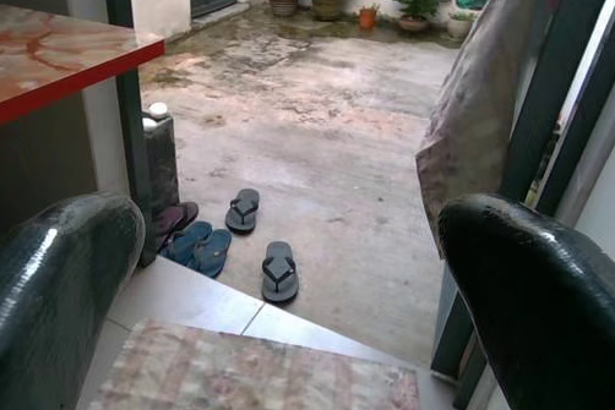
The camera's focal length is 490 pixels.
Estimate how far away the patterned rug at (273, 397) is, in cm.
99.1
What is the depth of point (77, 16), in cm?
93.7
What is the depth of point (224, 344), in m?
1.100
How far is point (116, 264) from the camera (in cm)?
9.4
